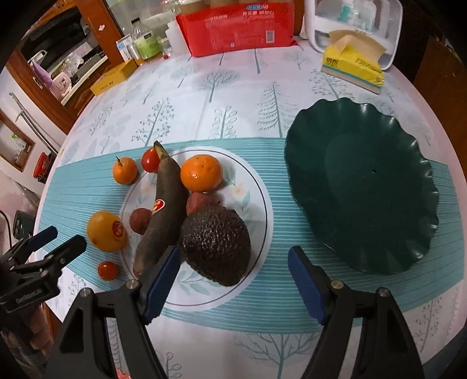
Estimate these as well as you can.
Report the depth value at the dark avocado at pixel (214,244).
Approximately 0.129 meters
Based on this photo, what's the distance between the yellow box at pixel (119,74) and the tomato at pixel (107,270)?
Approximately 0.599 meters
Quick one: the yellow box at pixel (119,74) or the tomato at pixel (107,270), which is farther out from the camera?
The yellow box
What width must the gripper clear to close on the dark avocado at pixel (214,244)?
Approximately 0.060 meters
